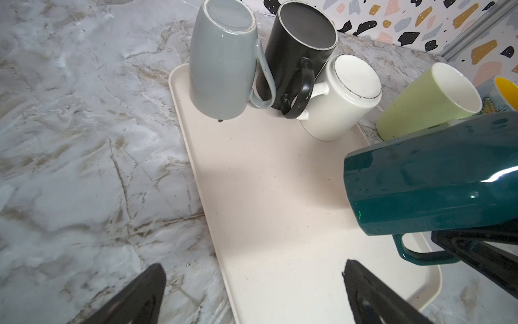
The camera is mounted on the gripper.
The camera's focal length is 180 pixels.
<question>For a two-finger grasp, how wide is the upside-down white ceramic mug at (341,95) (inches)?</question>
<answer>2.9 inches.</answer>
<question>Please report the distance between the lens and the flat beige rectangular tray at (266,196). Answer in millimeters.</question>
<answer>223 millimeters.</answer>
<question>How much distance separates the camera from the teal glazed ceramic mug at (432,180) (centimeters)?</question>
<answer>13.0 centimeters.</answer>
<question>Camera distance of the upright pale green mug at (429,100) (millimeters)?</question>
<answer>243 millimeters.</answer>
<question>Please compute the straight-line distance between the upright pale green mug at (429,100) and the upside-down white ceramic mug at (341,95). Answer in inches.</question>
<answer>5.4 inches.</answer>
